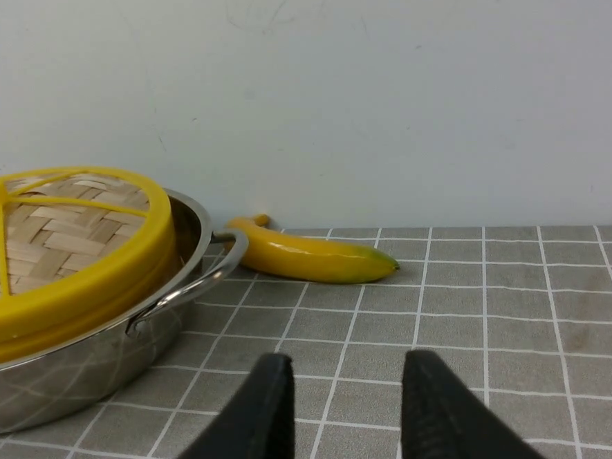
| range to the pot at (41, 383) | 36 cm |
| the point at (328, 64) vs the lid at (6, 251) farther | The point at (328, 64) |
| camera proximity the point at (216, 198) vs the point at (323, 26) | The point at (323, 26) |
